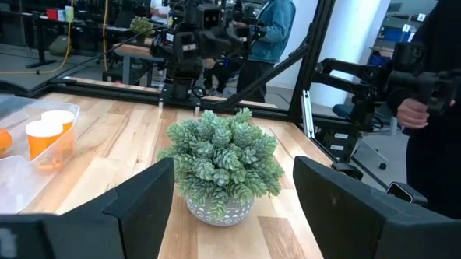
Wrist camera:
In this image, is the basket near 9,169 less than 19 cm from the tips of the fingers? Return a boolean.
False
